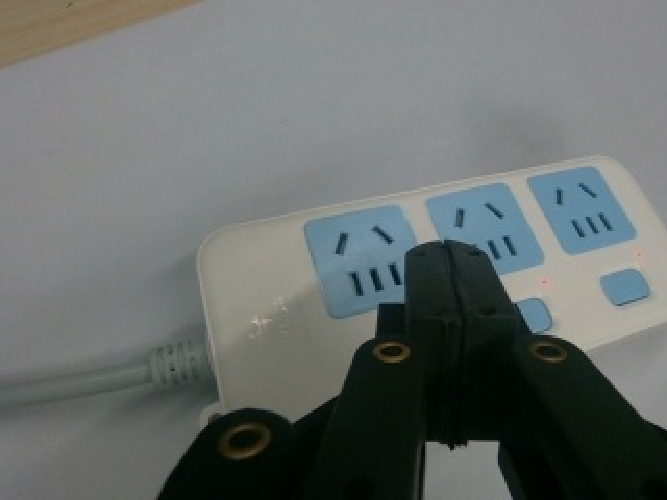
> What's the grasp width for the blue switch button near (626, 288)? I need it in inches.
0.4
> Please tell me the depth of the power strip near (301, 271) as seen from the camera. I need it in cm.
13.7
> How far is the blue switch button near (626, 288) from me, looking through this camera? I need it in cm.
15.7
